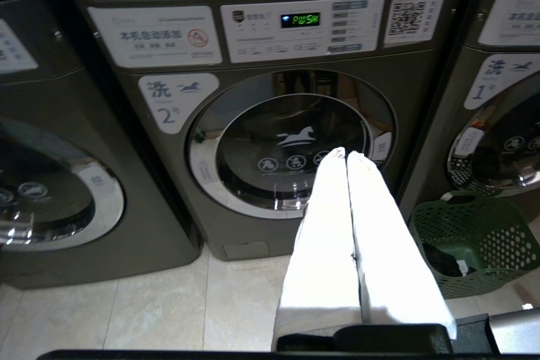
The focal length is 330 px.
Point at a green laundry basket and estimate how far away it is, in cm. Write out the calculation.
Pixel: (475, 240)
Opposite edges: (451, 192), (500, 287)
Size in the image = √((500 − 451)² + (287 − 192)²) = 107 px
Physical size ≈ 37.9 cm
Depth = focal length × physical size / size in the image = 330 × 37.9 / 107 = 116.9 cm
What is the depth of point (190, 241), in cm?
118.3
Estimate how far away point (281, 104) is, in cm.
73.0
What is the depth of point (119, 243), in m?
1.046
